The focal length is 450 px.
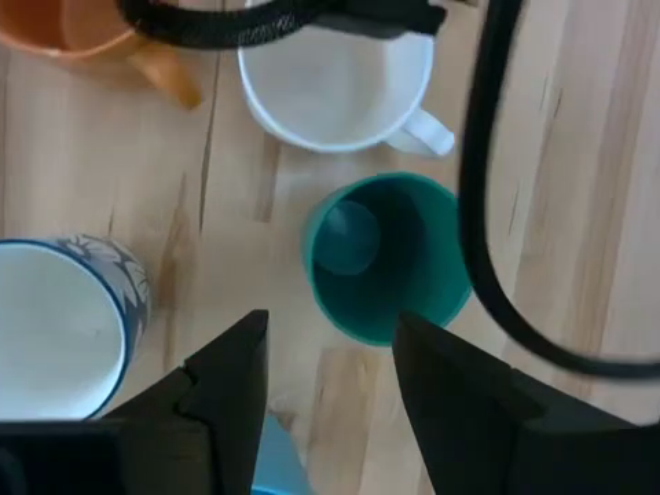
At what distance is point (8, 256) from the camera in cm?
16.5

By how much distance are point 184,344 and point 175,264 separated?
5.3cm

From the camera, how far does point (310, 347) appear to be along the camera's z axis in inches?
11.90

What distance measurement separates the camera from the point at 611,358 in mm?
349

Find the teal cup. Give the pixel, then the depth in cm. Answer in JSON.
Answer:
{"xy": [384, 275], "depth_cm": 27.7}

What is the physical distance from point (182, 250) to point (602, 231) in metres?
0.295

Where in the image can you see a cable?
(475,206)

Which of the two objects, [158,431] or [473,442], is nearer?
[158,431]

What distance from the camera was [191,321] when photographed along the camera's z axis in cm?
28.4

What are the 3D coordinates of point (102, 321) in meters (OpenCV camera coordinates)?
(-0.098, 0.032, 0.184)

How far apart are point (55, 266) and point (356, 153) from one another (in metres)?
0.189

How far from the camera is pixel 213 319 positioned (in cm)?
28.7

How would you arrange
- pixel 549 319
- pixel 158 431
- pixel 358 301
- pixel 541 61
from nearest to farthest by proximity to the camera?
1. pixel 158 431
2. pixel 358 301
3. pixel 541 61
4. pixel 549 319

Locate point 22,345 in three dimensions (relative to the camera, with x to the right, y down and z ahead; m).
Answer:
(-0.131, 0.042, 0.178)

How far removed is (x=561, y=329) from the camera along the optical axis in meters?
0.338

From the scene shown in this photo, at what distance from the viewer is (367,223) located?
29.9 centimetres

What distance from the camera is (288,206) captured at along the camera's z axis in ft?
0.945

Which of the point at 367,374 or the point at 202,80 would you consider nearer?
the point at 202,80

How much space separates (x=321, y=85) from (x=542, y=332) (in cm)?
23.4
